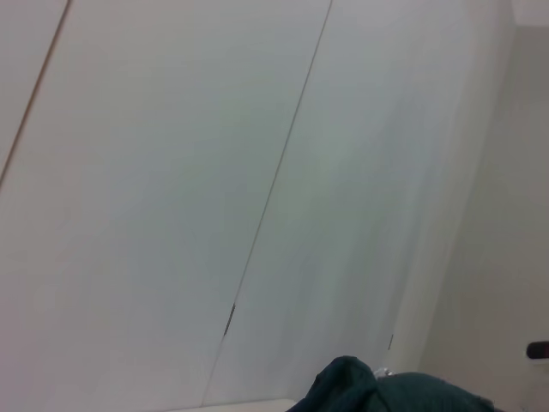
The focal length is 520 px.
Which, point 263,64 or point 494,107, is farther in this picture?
point 494,107

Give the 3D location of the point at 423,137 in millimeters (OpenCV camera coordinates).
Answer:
(334, -153, 1139)

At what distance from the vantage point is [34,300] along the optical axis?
47.3cm

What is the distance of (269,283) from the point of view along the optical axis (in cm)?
78.3

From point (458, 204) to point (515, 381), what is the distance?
0.505 metres

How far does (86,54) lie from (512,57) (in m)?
1.443

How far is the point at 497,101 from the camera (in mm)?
1556

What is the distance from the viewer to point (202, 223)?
62.4cm

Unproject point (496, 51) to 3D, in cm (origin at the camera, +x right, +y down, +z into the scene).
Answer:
(60.7, -42.1, 141.2)

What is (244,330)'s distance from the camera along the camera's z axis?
0.762 meters

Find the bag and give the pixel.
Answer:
(377, 390)

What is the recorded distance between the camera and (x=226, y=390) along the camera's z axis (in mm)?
763

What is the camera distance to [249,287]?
0.742m

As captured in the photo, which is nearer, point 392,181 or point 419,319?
point 392,181

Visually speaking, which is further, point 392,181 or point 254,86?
point 392,181

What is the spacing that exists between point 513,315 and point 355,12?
1063 millimetres

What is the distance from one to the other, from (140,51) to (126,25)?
2.7cm

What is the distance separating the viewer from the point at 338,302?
39.43 inches
